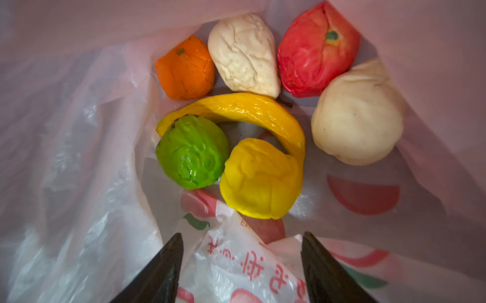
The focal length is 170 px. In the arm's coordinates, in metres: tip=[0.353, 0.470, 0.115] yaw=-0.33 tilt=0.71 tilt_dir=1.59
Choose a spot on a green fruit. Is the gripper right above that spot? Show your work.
Green fruit: pixel (193, 149)
Where the gripper would land: (262, 213)
Offset right in the image ≈ -0.049 m
Offset up in the image ≈ 0.058 m
Image right, in the arm's axes = (cos(yaw), sin(yaw)) = (cos(-0.33), sin(-0.33)) = (0.946, -0.324)
Image up, in the arm's axes = (-sin(yaw), cos(yaw)) = (0.324, 0.946)
Move = offset right × image right + offset up × image up = -0.049 × (0.946, -0.324) + 0.058 × (0.324, 0.946) = (-0.028, 0.071) m
Goal = tip + move = (0.353, 0.470) + (-0.028, 0.071) = (0.325, 0.541) m
Distance to move = √((-0.028)² + 0.071²) = 0.076 m
Lined up (within 0.02 m)? 0.076 ≥ 0.02, so no
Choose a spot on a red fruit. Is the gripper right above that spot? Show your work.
Red fruit: pixel (319, 44)
Where the gripper would land: (262, 213)
Offset right in the image ≈ 0.057 m
Offset up in the image ≈ 0.129 m
Image right, in the arm's axes = (cos(yaw), sin(yaw)) = (cos(-0.33), sin(-0.33)) = (0.946, -0.324)
Image up, in the arm's axes = (-sin(yaw), cos(yaw)) = (0.324, 0.946)
Move = offset right × image right + offset up × image up = 0.057 × (0.946, -0.324) + 0.129 × (0.324, 0.946) = (0.096, 0.104) m
Goal = tip + move = (0.353, 0.470) + (0.096, 0.104) = (0.449, 0.574) m
Distance to move = √(0.096² + 0.104²) = 0.142 m
Lined up (within 0.02 m)? 0.142 ≥ 0.02, so no
